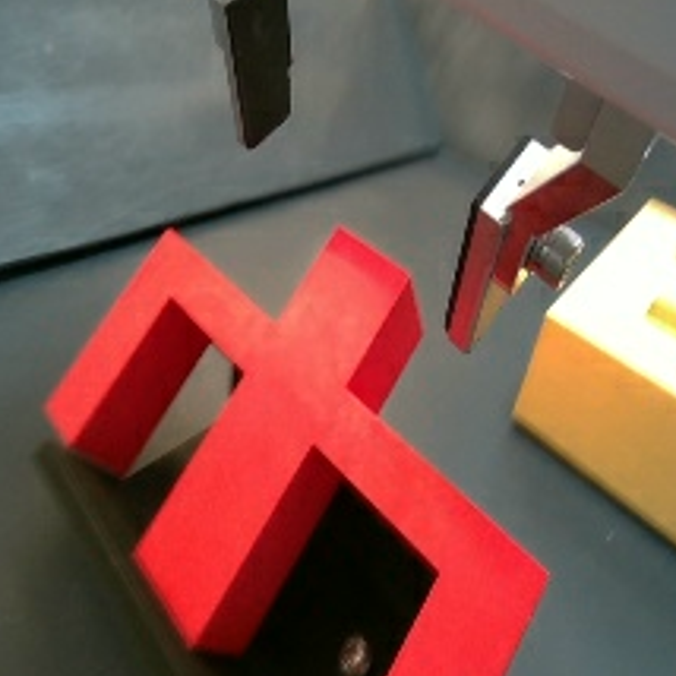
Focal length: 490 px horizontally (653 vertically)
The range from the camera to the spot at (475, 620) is 113 millimeters.
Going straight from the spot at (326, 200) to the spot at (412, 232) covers 77 millimeters.
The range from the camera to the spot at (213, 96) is 379 millimeters.
